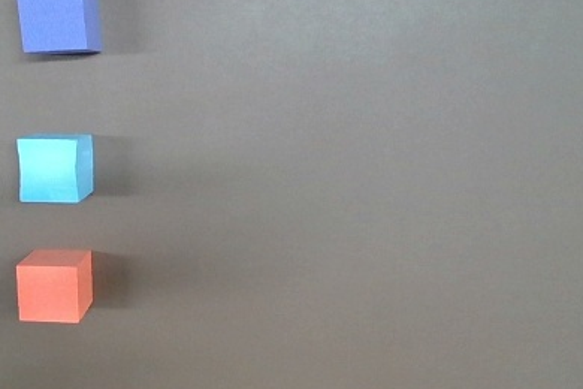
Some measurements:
1. Based on the photo, is the orange block located at x=56, y=289 narrow enough to grip with fingers that open to 20 centimetres?
yes
2. Which direction on screen, down or up, brings the orange block located at x=56, y=289 to the blue block located at x=59, y=17?
up
